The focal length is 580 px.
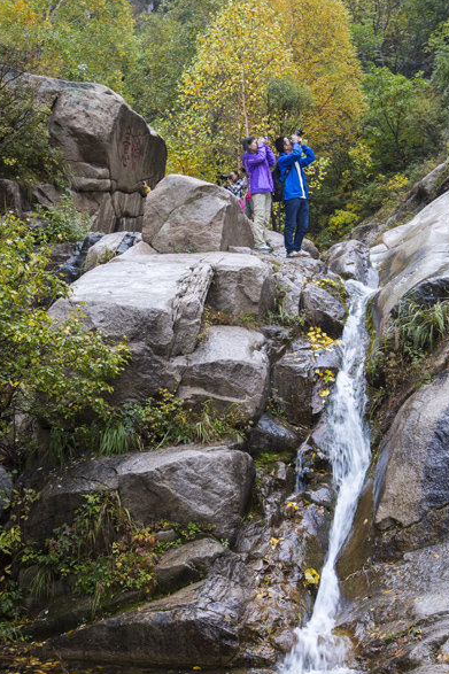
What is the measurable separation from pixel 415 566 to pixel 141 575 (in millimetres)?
2987

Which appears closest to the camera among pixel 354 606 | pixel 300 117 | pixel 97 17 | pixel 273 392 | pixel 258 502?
pixel 354 606

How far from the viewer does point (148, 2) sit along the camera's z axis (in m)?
53.0

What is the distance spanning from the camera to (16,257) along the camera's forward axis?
254 inches

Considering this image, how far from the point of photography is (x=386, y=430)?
8.10 meters

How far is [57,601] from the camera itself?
6.77 m

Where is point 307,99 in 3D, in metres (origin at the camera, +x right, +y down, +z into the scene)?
(2.73, -7.84, 19.01)

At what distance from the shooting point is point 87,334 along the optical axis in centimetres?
695

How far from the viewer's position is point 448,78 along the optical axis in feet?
72.2

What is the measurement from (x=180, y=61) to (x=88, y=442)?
23.7m

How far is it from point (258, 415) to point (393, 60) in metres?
31.2

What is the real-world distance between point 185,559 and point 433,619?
271 cm

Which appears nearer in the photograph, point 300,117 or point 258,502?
point 258,502

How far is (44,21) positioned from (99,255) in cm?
1637

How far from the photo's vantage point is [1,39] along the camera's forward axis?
15180mm

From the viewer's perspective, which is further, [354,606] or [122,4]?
[122,4]

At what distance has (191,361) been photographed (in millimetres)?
8292

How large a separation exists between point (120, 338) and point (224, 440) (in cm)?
197

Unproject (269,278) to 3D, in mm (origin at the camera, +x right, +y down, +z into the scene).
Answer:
(794, -1039, 10228)

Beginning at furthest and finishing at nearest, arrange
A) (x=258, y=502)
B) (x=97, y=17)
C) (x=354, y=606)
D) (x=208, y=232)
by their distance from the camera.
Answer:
(x=97, y=17)
(x=208, y=232)
(x=258, y=502)
(x=354, y=606)

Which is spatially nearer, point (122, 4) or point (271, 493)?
point (271, 493)

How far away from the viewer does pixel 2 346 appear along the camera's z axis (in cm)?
630

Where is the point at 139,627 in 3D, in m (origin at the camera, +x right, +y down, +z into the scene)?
(-0.90, 3.07, 6.07)
